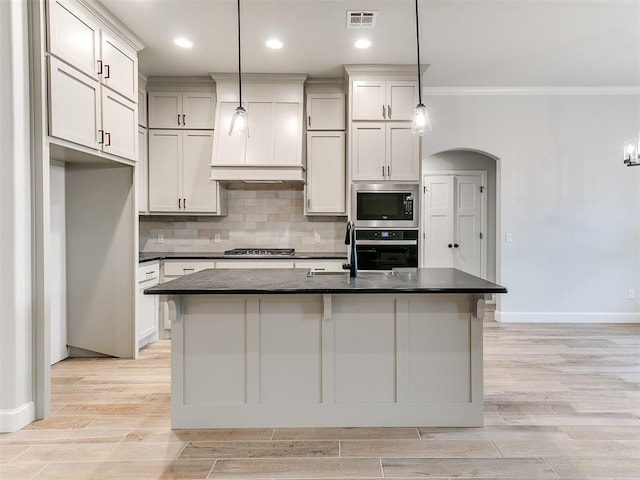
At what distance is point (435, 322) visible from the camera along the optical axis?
94.8 inches

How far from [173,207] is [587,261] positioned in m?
5.02

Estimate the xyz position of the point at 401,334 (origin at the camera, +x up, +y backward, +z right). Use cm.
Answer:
(-56, -240, 48)

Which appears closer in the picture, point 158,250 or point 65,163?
point 65,163

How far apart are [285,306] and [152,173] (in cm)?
302

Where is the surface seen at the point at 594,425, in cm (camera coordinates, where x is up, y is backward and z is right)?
(-112, -244, 165)

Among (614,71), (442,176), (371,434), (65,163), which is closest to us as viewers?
(371,434)

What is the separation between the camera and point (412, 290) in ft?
7.13

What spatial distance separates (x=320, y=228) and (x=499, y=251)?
88.4 inches

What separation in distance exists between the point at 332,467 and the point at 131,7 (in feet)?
11.4

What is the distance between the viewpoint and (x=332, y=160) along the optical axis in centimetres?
456

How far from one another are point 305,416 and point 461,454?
88cm

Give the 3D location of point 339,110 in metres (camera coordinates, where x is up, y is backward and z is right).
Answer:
(1.46, -4.58, 0.22)

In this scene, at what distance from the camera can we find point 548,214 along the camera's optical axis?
5.01 metres

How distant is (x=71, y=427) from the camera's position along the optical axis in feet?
7.99

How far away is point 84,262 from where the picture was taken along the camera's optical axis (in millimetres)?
3705

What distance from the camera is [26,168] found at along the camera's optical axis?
2.45m

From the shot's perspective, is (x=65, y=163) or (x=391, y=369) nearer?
(x=391, y=369)

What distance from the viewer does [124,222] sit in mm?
3664

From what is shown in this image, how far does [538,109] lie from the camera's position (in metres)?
4.98

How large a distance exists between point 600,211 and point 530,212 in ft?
2.76

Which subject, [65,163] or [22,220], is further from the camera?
[65,163]

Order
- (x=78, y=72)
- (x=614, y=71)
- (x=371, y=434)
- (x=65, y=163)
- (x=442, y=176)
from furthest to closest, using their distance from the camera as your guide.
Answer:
(x=442, y=176)
(x=614, y=71)
(x=65, y=163)
(x=78, y=72)
(x=371, y=434)
